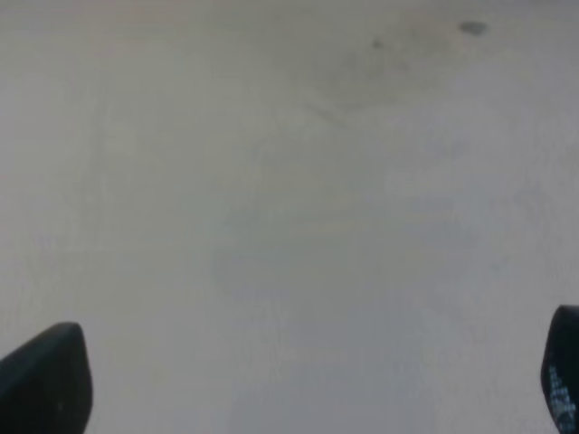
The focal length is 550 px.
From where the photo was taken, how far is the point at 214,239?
39.9cm

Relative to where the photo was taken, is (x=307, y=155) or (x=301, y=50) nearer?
(x=307, y=155)

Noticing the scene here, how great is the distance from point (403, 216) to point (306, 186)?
77 mm

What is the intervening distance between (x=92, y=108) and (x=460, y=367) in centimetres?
35.1

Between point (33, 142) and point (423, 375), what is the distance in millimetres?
345

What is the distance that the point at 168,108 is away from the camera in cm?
46.7

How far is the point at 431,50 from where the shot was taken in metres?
0.51

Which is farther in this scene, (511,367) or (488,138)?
(488,138)

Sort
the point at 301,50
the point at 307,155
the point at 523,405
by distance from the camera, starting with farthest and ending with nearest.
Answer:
the point at 301,50
the point at 307,155
the point at 523,405

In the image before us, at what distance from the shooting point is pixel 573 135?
1.483 ft

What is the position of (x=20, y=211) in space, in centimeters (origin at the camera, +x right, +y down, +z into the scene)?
(-19.8, -0.2, 41.1)

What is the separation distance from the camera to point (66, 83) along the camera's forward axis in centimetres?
48.2

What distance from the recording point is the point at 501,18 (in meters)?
0.53

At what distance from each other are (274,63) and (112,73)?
14.3 centimetres

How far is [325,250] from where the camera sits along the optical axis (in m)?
0.39

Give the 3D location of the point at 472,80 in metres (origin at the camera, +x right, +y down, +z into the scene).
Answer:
(0.161, -0.117, 0.486)

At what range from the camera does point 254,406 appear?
33.5 cm

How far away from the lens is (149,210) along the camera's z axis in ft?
1.35

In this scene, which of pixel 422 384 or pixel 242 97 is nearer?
pixel 422 384

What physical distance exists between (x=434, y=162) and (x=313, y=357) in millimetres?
187

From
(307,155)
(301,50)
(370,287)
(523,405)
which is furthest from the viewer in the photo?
(301,50)

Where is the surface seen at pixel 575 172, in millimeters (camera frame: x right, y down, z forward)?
(223, -33, 432)

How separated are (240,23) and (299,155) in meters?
0.17
